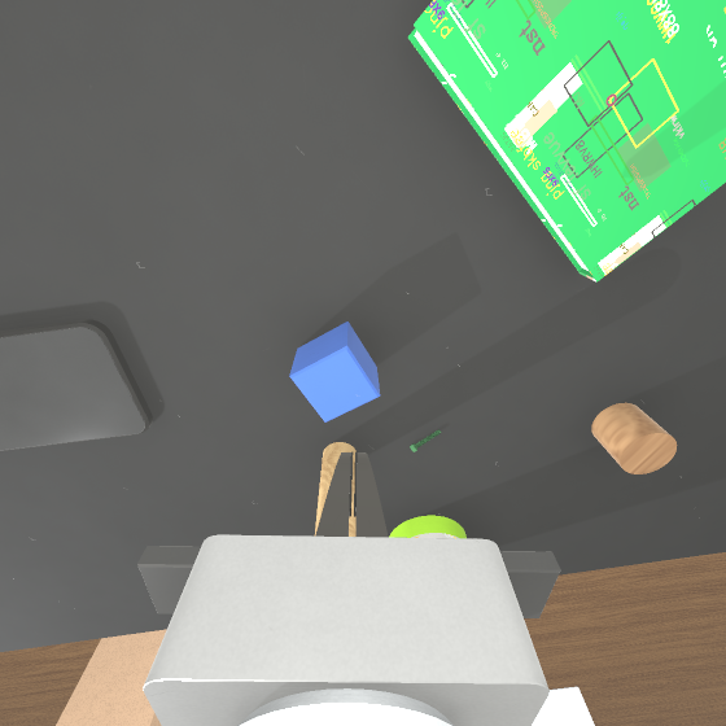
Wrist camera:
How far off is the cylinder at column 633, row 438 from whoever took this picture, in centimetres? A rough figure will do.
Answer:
about 21 centimetres
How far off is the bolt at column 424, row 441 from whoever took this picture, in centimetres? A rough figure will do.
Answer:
about 24 centimetres
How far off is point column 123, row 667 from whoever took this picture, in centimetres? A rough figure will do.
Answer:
about 149 centimetres
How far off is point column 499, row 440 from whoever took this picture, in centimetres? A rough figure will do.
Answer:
about 25 centimetres
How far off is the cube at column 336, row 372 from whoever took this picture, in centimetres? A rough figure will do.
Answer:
about 18 centimetres
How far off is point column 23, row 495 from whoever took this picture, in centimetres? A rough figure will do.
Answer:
about 26 centimetres
